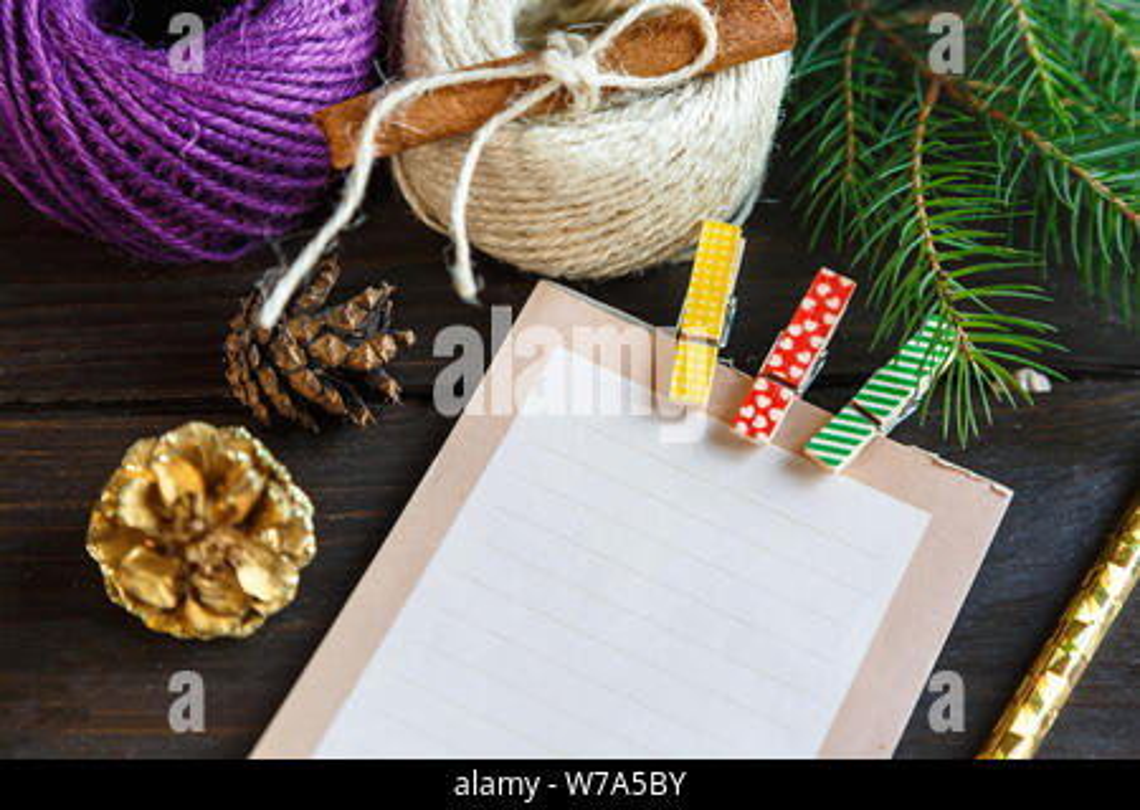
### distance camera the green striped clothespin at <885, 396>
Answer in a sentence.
Relative to the camera, the green striped clothespin at <885, 396> sits at a depth of 30.2 centimeters.

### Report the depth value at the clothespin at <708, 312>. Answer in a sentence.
From the viewpoint of this photo, the clothespin at <708, 312> is 30.3 centimeters away.

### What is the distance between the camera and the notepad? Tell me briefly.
The camera depth at the notepad is 30.1 centimeters.

